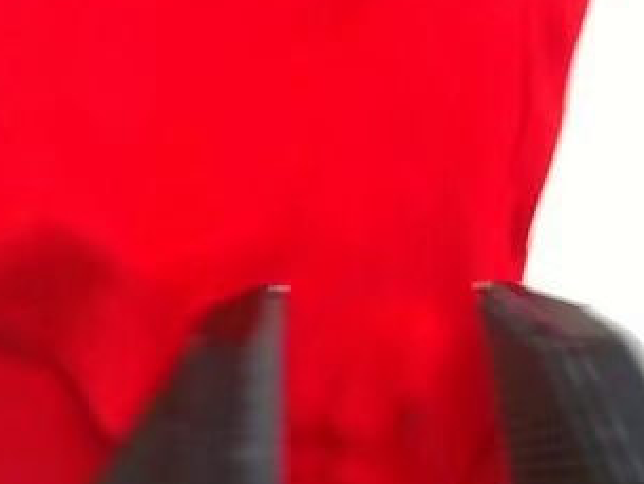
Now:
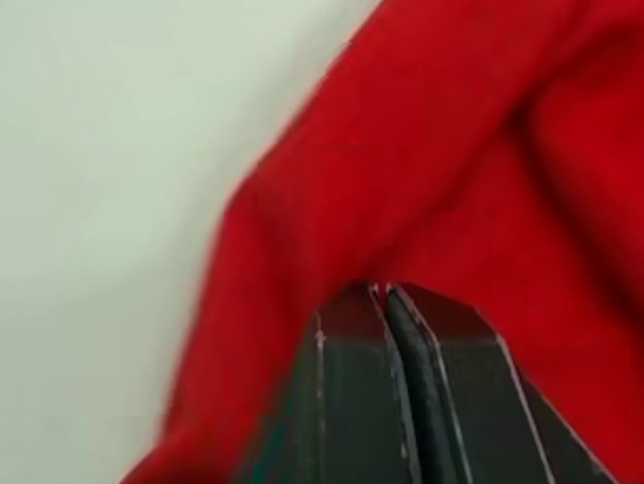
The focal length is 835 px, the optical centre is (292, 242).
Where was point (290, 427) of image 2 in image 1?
on the gripper
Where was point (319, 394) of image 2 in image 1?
on the gripper
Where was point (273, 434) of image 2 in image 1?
on the gripper
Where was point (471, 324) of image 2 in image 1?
on the gripper
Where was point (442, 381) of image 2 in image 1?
on the gripper
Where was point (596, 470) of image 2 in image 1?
on the gripper
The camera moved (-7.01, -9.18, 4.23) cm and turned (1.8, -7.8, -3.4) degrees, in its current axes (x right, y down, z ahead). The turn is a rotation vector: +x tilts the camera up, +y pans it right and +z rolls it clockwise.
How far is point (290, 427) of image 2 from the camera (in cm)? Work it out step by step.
Match in image 1: it moves with the camera, so can't triangulate
Estimated depth ~ 6.7 cm
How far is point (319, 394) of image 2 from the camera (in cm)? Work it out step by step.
Match in image 1: it moves with the camera, so can't triangulate
Estimated depth ~ 6.8 cm
